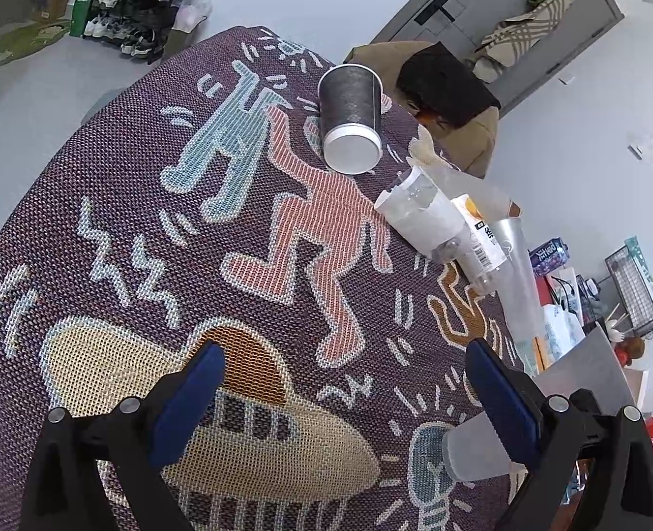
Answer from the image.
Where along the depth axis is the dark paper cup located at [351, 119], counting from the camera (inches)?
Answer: 11.3 in
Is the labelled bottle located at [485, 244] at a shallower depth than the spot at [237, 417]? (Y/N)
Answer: N
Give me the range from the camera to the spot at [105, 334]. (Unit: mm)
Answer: 134 mm
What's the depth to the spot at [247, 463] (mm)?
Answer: 143 mm
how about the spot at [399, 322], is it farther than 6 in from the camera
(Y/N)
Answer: Y
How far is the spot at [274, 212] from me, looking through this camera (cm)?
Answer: 24.9 cm
